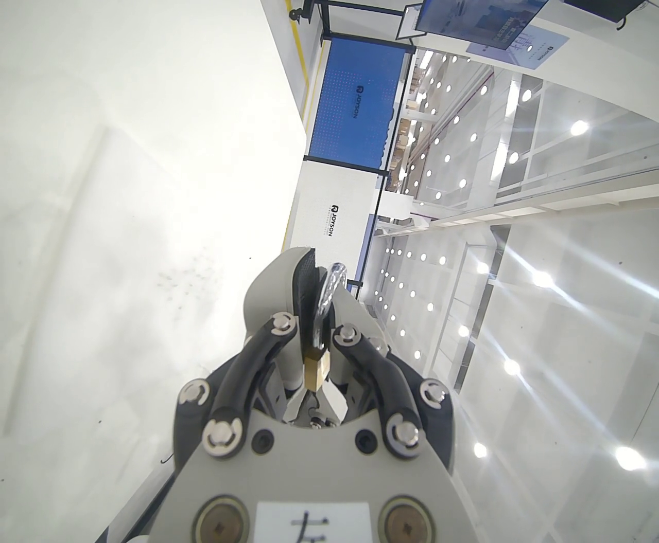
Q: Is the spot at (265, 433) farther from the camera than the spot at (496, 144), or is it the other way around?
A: The spot at (496, 144).
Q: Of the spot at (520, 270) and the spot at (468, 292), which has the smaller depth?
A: The spot at (520, 270).
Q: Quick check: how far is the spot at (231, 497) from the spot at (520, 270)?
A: 5.04 metres.
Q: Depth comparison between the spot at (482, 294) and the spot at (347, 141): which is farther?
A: The spot at (482, 294).
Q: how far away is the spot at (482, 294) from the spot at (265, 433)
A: 5.27 metres.
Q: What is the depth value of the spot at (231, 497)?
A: 0.05 metres.
